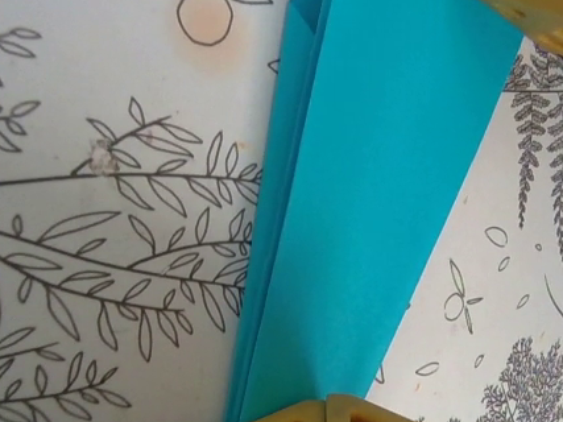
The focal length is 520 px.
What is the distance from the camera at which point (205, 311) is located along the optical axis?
0.079m

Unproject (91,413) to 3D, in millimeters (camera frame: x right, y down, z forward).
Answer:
(-26, 28, 71)

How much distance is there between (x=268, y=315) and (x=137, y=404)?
0.076ft

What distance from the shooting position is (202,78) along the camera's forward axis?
0.246 feet

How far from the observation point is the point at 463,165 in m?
0.108

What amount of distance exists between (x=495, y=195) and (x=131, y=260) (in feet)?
0.279

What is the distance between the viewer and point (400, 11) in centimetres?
9.2

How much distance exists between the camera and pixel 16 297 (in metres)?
0.065

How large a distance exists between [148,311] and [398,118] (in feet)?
0.179

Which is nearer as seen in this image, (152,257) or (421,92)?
(152,257)

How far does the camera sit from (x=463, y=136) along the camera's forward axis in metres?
0.106

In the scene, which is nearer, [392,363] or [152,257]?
[152,257]

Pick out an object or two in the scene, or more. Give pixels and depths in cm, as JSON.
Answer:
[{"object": "turquoise paper plane", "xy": [360, 178], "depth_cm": 9.0}, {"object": "flowered worktop", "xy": [58, 112], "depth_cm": 6.5}]

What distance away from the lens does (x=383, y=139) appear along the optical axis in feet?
0.303

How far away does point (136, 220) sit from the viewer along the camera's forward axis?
2.83 inches

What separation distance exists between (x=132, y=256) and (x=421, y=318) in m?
0.064

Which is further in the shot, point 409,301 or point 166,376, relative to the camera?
point 409,301

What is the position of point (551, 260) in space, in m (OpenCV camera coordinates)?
(0.074, 0.014, 0.137)
